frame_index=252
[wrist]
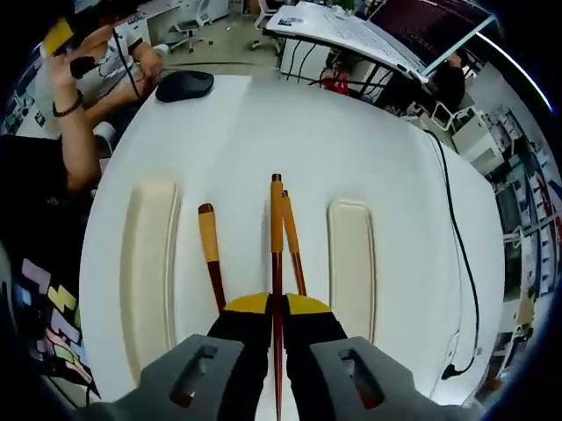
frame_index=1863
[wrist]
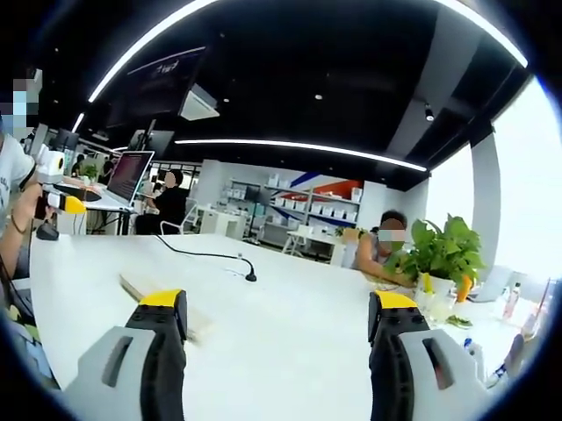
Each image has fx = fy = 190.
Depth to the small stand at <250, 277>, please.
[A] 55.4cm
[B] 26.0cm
[A] 55.4cm
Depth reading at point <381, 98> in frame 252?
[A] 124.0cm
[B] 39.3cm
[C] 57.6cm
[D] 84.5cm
[B] 39.3cm
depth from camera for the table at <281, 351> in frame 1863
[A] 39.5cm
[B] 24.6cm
[B] 24.6cm
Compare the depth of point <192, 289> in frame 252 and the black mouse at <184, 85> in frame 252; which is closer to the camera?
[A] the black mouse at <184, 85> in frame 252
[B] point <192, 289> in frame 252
[B] point <192, 289> in frame 252
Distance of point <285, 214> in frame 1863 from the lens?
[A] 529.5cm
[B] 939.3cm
[A] 529.5cm
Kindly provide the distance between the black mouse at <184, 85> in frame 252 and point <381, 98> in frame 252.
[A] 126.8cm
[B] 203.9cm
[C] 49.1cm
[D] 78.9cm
[C] 49.1cm
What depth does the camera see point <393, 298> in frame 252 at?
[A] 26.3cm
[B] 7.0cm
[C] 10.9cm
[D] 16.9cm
[D] 16.9cm
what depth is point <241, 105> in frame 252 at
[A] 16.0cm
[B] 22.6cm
[B] 22.6cm
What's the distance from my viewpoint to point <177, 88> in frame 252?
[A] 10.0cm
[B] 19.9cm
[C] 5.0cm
[B] 19.9cm
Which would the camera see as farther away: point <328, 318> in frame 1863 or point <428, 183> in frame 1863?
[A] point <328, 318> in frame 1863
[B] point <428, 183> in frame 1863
[B] point <428, 183> in frame 1863
